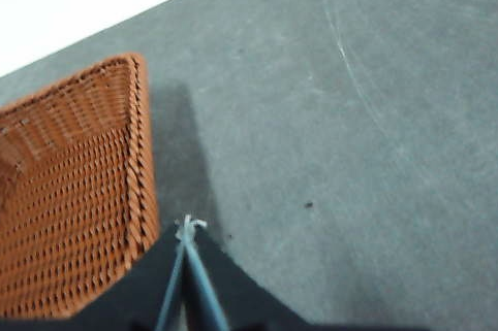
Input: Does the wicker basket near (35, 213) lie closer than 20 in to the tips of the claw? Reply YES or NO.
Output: YES
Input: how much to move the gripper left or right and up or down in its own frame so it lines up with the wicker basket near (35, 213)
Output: left 5.0 in, down 4.8 in
